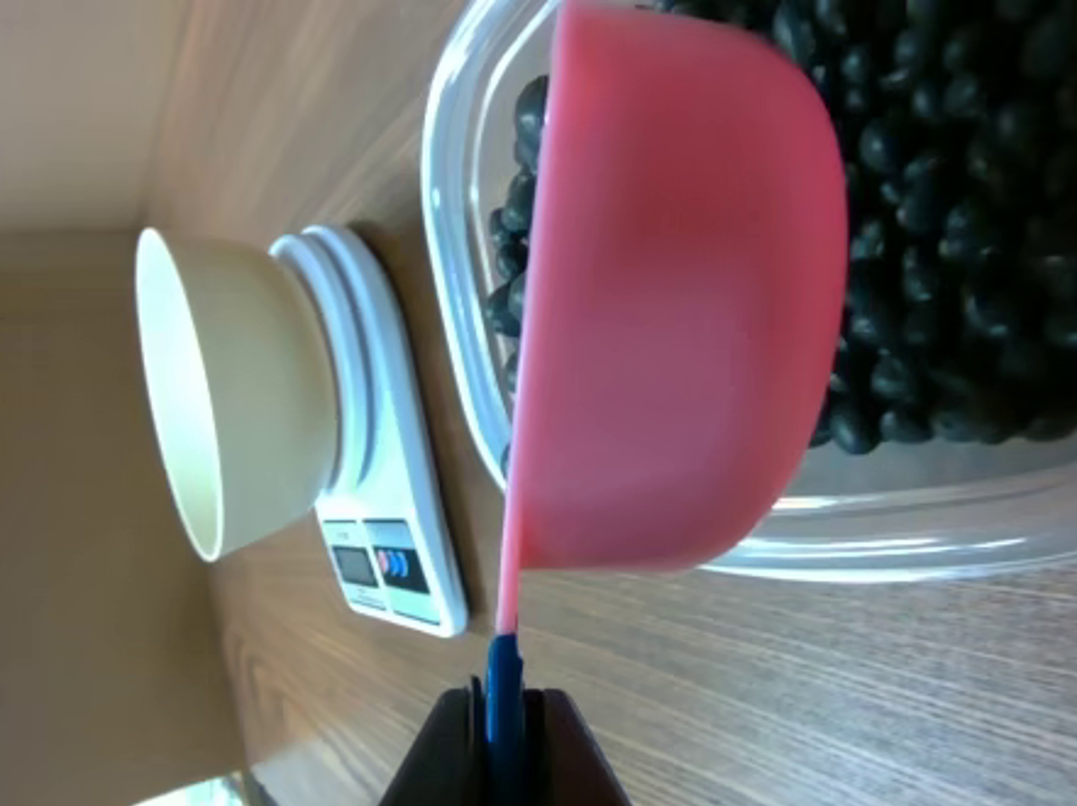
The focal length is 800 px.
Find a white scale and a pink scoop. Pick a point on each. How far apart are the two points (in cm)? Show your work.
White scale: at (379, 504), depth ~ 40.3 cm
Pink scoop: at (689, 257), depth ~ 8.5 cm
Offset in the image plane ~ 10.0 cm
Depth offset = 40.3 - 8.5 = 31.8 cm
Total distance = sqrt(offset in the image plane**2 + depth offset**2) = sqrt(10.0**2 + 31.8**2) = 33.3 cm
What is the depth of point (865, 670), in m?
0.199
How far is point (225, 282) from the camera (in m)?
0.348
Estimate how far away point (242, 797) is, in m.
1.971
